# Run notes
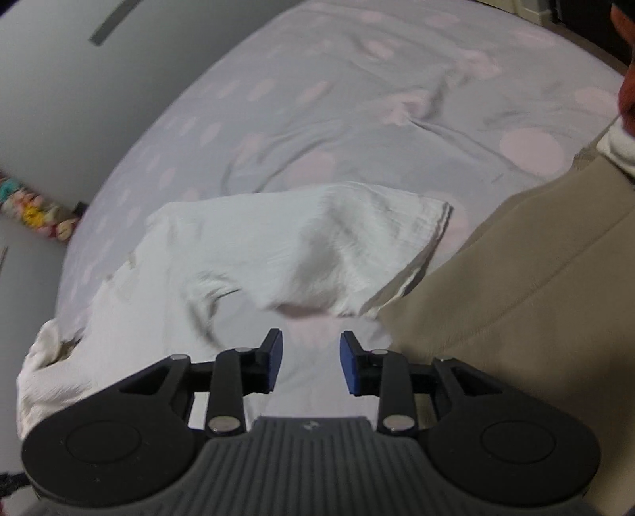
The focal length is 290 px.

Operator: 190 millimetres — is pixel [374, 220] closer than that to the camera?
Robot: nope
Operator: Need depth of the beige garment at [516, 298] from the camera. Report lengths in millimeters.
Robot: 147 millimetres
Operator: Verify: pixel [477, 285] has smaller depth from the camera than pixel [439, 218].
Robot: yep
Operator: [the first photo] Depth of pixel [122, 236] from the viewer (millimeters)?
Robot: 651 millimetres
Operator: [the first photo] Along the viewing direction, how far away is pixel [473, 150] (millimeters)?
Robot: 264 millimetres
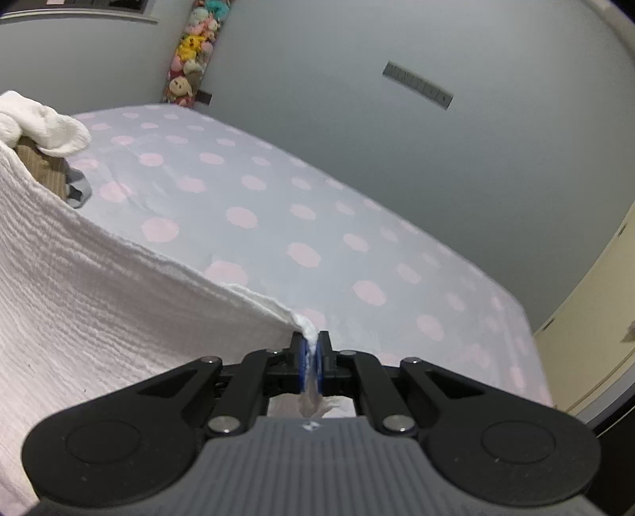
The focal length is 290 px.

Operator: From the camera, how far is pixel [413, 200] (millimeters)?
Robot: 1693 millimetres
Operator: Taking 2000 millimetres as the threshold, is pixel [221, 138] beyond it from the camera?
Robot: nope
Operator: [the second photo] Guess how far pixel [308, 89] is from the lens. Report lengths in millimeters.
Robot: 1601 millimetres
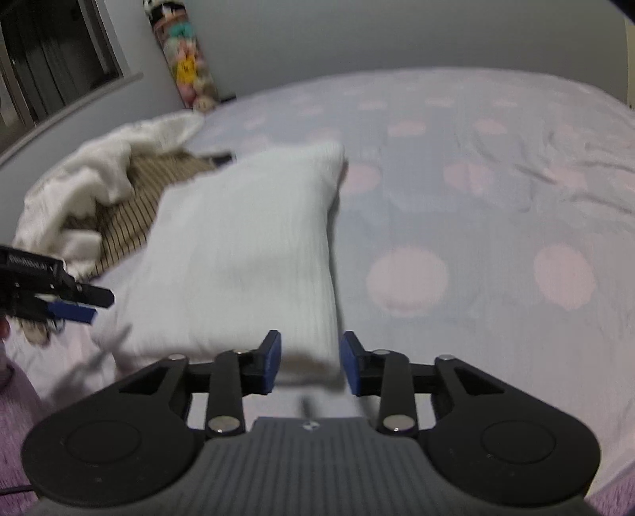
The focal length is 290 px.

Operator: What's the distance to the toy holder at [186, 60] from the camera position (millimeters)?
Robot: 1532 millimetres
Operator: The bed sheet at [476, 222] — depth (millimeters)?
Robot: 255 millimetres
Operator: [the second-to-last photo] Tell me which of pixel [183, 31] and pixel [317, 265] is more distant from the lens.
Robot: pixel [183, 31]
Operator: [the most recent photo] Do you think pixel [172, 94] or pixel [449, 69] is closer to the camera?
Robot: pixel [449, 69]
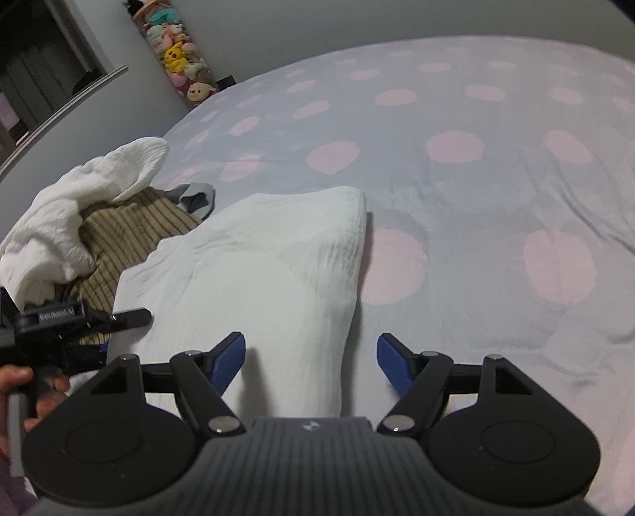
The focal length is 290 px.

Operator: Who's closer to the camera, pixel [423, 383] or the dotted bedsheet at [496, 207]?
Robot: pixel [423, 383]
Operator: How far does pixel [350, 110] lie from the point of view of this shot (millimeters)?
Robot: 427 millimetres
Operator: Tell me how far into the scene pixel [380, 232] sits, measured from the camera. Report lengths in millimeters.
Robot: 247 millimetres
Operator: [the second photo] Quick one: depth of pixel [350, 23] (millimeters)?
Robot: 1326 millimetres
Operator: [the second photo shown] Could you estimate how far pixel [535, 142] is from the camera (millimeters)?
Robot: 1286 millimetres
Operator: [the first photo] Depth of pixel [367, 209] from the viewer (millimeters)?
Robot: 306 millimetres
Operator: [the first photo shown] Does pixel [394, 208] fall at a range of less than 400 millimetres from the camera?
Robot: yep
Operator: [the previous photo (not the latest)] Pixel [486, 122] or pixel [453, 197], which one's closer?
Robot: pixel [453, 197]
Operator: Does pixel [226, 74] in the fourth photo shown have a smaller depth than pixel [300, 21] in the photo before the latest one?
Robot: nope
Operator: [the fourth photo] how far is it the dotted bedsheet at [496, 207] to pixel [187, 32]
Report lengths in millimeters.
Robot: 2082 millimetres
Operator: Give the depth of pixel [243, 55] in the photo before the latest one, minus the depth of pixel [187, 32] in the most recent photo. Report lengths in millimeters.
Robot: 265 millimetres
